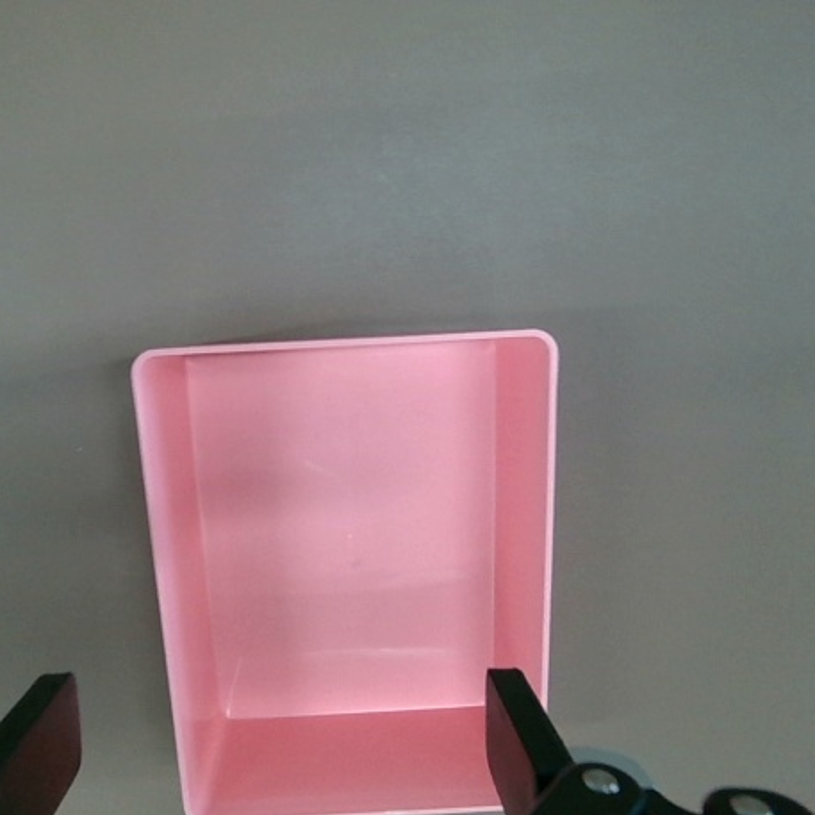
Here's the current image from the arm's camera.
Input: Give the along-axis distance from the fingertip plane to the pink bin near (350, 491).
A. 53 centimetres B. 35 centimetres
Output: B.
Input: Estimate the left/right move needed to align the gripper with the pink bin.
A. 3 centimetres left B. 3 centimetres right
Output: B.
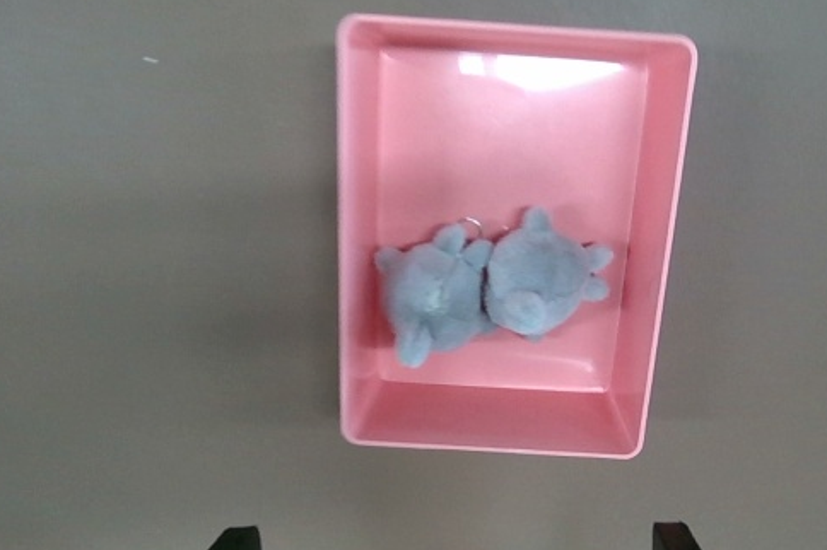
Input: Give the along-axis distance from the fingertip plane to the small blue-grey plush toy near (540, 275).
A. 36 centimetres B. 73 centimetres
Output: A.
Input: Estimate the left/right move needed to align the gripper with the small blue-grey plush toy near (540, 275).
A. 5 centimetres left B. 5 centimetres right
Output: B.
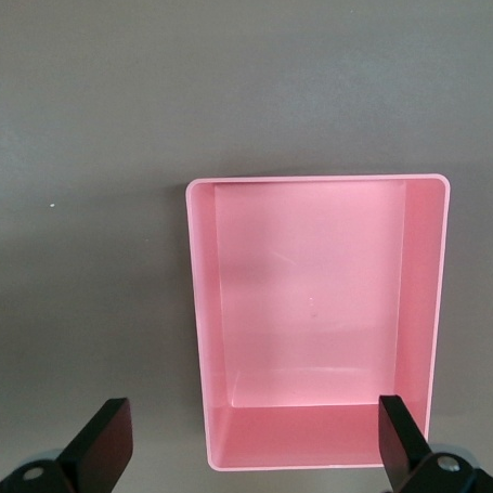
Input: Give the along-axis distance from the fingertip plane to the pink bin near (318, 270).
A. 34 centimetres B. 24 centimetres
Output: A.
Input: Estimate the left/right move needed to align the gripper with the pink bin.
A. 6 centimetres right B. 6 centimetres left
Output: A.
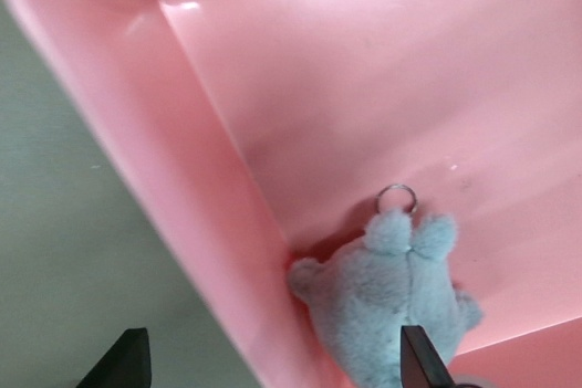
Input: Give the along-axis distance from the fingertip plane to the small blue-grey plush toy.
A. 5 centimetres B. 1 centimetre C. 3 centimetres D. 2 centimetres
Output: A.
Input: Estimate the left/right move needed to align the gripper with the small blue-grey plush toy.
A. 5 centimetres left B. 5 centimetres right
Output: B.
